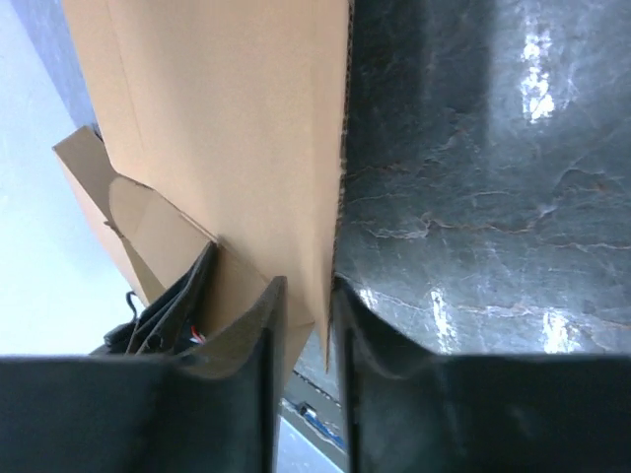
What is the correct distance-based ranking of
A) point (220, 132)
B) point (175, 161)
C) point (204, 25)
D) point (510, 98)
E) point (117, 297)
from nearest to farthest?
point (510, 98)
point (204, 25)
point (220, 132)
point (175, 161)
point (117, 297)

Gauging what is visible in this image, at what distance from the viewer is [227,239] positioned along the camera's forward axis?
10.78 inches

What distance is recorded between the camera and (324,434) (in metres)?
0.389

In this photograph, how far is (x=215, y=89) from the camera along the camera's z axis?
8.53 inches

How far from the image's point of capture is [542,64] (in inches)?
4.04

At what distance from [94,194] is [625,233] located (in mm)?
541

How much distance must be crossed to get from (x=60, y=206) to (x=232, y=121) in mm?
714

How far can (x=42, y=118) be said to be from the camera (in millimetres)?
721

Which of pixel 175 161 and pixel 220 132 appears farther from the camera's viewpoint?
pixel 175 161

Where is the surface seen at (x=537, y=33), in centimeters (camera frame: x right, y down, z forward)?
(5.9, -5.4, 10.0)

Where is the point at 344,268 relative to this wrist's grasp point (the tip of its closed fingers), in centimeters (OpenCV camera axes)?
(2.0, 0.0, 7.6)

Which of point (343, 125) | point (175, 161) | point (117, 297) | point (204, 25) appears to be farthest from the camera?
point (117, 297)

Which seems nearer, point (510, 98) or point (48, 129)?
point (510, 98)

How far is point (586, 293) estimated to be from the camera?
0.122 meters

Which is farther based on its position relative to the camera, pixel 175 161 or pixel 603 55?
pixel 175 161

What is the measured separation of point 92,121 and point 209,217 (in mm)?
413

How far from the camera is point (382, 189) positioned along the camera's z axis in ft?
0.562

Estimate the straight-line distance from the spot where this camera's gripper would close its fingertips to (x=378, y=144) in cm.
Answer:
6.5

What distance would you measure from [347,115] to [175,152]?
0.178 m

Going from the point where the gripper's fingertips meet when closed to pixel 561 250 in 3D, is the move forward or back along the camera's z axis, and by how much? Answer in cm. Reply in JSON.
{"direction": "back", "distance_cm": 2.7}

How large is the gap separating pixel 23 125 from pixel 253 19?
74.8 cm

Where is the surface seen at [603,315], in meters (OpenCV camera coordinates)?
(0.092, 0.025, 0.121)

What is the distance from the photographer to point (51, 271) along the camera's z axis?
0.771m

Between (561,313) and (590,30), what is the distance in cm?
8.9

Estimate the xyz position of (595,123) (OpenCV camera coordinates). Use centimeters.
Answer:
(7.4, -3.0, 10.0)

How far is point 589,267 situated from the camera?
0.387 ft

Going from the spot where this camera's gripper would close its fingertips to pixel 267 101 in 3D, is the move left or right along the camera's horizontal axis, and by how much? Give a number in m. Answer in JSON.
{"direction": "left", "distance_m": 0.020}
